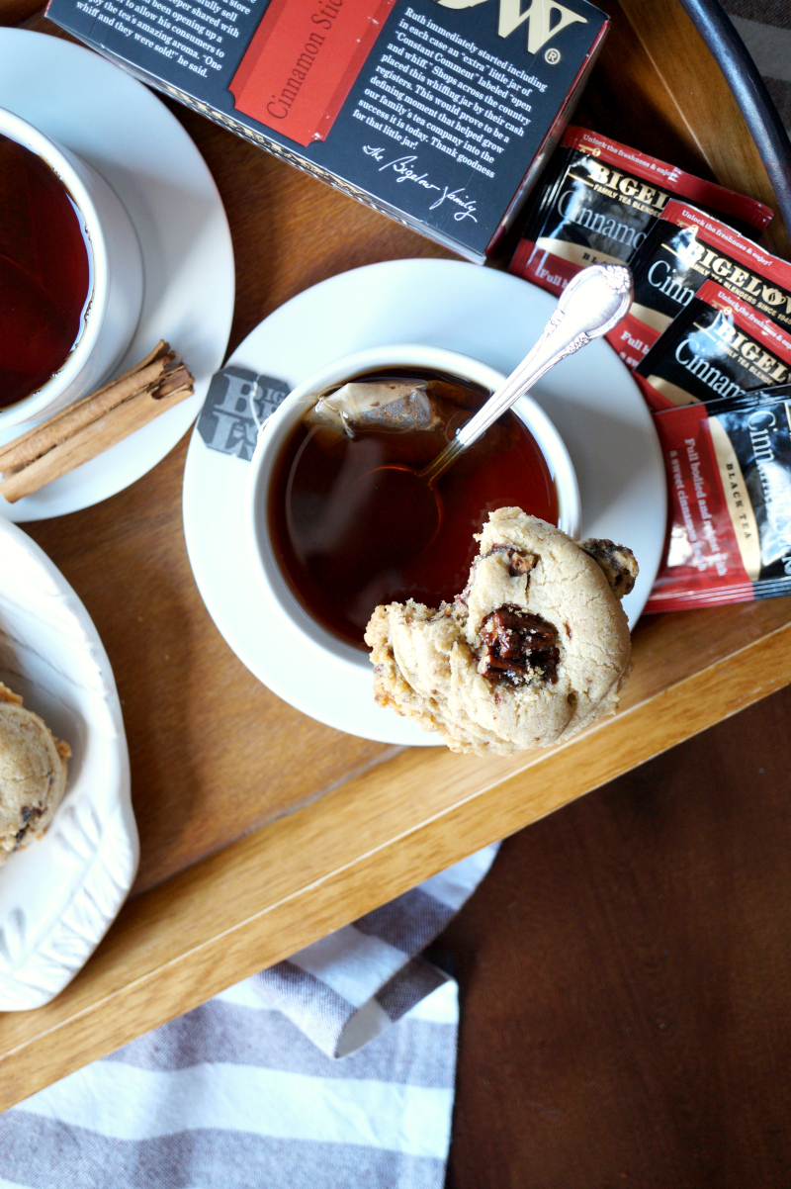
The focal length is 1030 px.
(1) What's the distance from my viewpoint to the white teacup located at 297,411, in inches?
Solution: 11.7 in
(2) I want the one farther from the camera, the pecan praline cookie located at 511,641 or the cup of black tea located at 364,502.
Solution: the cup of black tea
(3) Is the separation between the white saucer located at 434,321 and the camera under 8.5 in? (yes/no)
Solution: no
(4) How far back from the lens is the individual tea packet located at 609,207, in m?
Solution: 0.313 m
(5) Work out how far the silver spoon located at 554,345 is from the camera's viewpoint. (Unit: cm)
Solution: 27.2 cm
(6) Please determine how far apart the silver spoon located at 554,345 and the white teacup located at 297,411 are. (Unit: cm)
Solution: 7.6 cm
